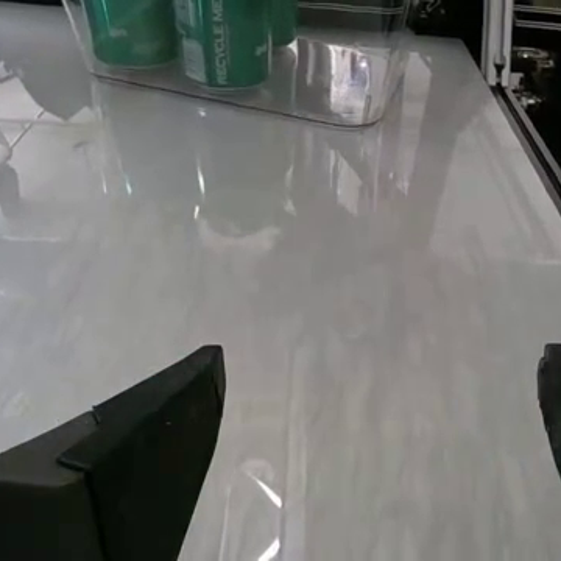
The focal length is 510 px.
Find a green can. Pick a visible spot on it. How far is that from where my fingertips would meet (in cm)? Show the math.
Where the fingertips would meet: pixel (384, 373), depth ~ 11.0 cm
Green can: pixel (225, 25), depth ~ 34.3 cm
Forward = object depth - fingertip depth = 34.3 - 11.0 = 23.3 cm
Right of the fingertips ~ -8.7 cm
Down from the fingertips ~ -19.7 cm
Distance = sqrt(forward**2 + right**2 + down**2) = sqrt(23.3**2 + (-8.7)**2 + (-19.7)**2) = 31.7 cm
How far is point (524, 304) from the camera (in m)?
0.243
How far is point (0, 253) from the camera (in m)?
0.239
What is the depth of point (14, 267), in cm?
23.3
